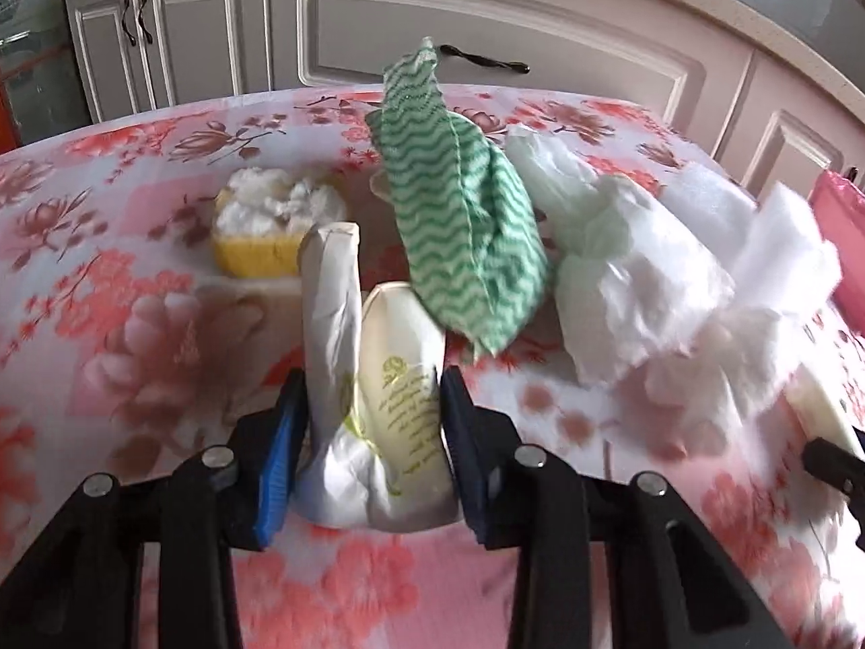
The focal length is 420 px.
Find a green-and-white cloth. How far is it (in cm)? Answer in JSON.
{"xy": [464, 215], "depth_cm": 13.4}
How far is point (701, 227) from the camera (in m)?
0.146
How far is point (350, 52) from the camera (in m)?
0.590
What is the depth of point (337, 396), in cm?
9.6
